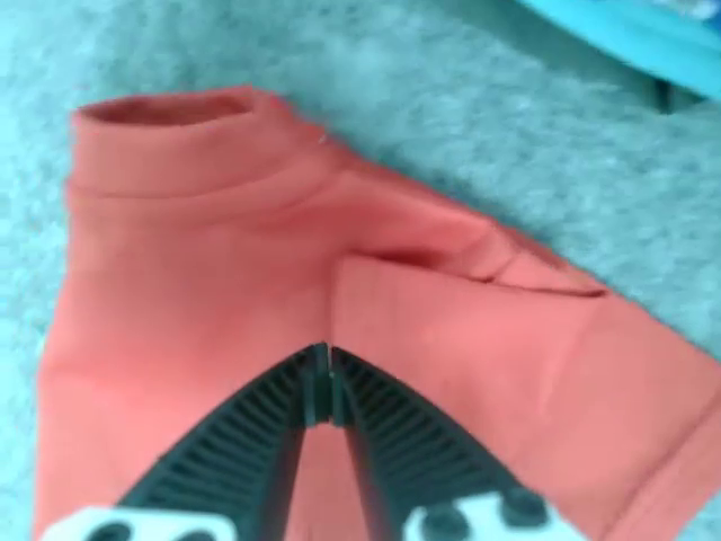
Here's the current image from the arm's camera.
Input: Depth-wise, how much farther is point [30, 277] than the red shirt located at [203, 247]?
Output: About 1.5 in.
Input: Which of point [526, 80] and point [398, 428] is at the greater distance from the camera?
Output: Point [526, 80].
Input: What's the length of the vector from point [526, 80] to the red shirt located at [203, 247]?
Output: About 4.0 in.
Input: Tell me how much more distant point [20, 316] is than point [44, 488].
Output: About 0.9 in.
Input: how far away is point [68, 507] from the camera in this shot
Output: About 6.1 in.
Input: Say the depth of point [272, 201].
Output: About 5.1 in.
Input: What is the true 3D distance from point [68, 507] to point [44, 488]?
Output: About 0.4 in.
